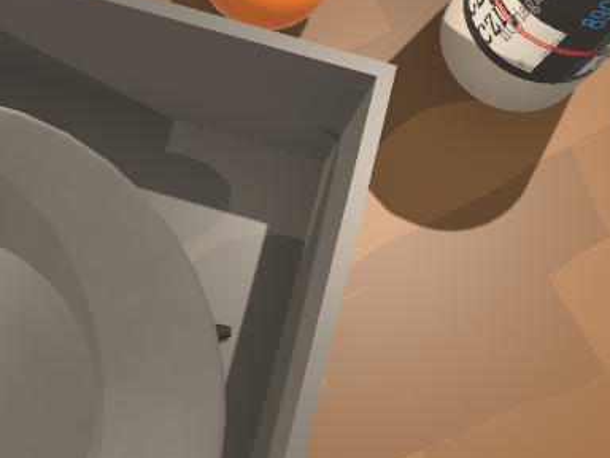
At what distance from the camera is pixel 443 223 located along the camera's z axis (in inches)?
21.43

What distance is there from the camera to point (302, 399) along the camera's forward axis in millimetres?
385

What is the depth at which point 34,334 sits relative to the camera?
15.63 inches

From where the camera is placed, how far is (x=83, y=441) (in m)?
0.400

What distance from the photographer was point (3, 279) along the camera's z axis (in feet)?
1.294

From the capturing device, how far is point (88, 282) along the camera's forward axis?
16.14 inches

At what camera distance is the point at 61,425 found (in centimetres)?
39.6

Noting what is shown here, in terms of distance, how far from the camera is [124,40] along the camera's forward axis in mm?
448
